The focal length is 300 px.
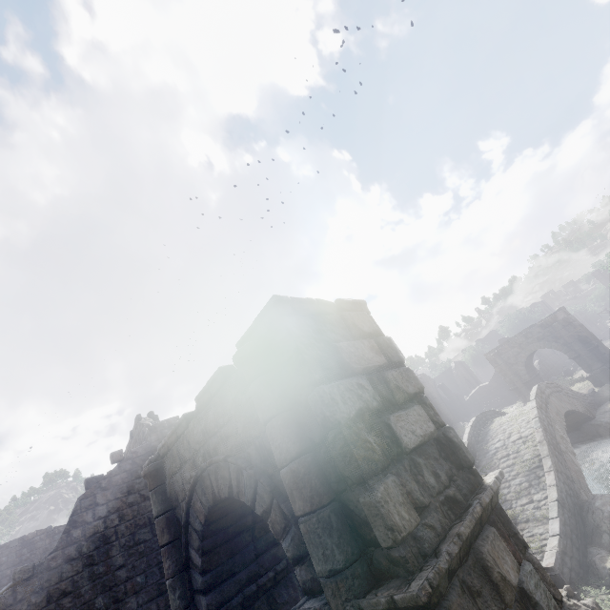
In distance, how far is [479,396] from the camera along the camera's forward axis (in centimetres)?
4059

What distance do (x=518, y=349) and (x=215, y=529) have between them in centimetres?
3082

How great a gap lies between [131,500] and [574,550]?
46.6 ft

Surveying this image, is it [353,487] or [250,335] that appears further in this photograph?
[250,335]

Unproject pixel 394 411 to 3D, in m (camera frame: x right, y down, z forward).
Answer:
(1.39, 1.66, 4.77)

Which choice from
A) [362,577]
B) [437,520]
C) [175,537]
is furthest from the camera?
[175,537]

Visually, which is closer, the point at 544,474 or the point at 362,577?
the point at 362,577

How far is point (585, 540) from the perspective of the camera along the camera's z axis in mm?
9180

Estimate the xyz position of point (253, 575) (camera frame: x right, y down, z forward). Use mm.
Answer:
(-1192, 6202, 7000)

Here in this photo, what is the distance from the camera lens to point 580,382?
27.5 m

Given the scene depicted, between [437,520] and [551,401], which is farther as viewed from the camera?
[551,401]

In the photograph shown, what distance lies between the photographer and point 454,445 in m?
4.98

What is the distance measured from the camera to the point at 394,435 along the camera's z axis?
14.3 feet

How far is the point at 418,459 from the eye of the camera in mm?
4371

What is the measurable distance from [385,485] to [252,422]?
8.04 ft

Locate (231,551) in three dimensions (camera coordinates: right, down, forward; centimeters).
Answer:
(-167, 557, 689)

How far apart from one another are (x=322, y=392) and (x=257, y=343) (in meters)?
1.42

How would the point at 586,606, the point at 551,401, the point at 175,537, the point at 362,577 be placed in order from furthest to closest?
the point at 551,401
the point at 175,537
the point at 586,606
the point at 362,577

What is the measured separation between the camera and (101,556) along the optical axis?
10.0 meters

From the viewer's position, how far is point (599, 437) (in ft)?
55.4

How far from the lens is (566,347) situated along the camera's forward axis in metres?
25.7

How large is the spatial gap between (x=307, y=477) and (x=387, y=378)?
6.73 feet

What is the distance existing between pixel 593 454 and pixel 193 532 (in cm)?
2081
